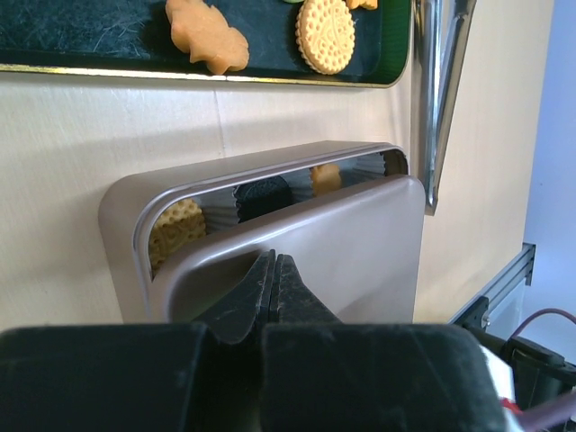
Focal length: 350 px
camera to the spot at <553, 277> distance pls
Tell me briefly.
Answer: Maybe 65.9 cm.
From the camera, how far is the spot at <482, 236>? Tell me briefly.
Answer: Estimated at 51.0 cm.
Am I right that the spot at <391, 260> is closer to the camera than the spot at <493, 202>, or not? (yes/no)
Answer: Yes
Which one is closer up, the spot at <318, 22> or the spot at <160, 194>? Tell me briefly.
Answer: The spot at <160, 194> is nearer.
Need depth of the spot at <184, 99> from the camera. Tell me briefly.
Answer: About 18.8 cm.
